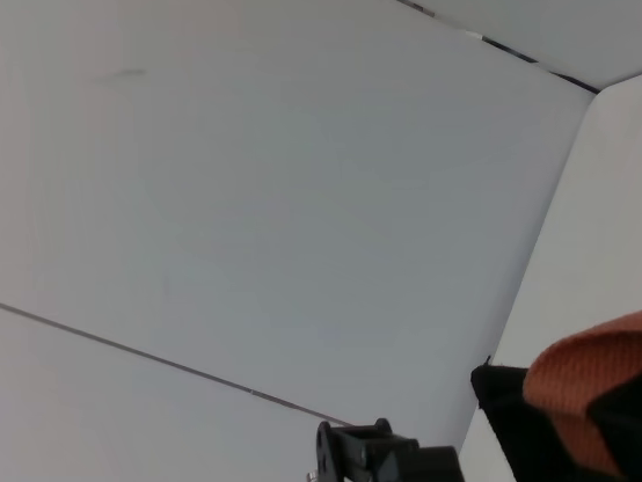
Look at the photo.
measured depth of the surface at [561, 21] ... 0.607 m
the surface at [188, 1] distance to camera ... 0.656 m
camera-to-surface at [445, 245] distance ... 0.693 m
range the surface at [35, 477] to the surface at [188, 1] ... 0.455 m
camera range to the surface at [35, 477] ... 0.637 m
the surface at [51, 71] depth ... 0.640 m
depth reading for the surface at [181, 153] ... 0.657 m
